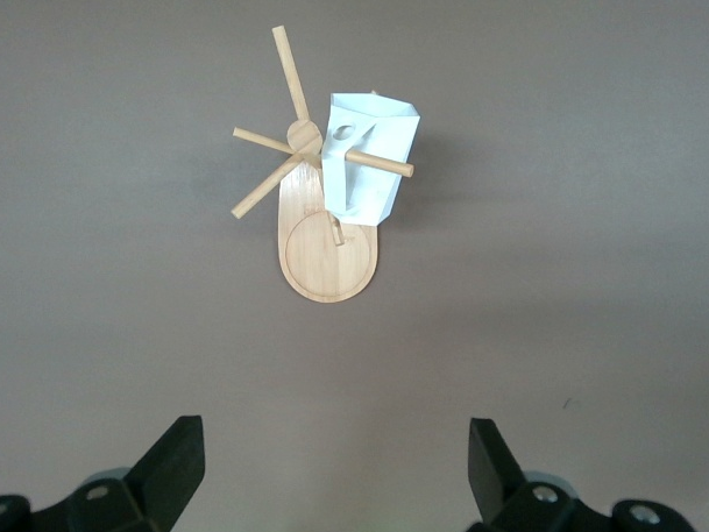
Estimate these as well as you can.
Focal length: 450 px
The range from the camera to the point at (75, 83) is 61.8 cm.
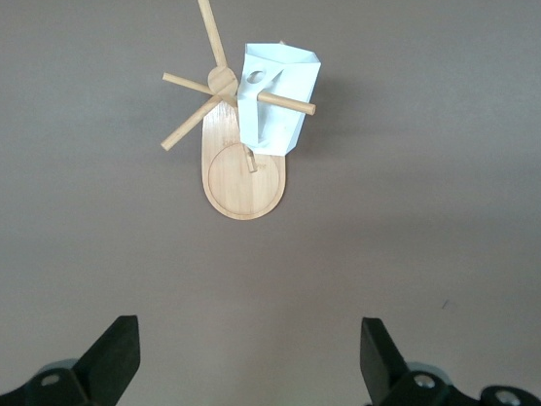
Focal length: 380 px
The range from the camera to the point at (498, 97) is 61.3 cm.
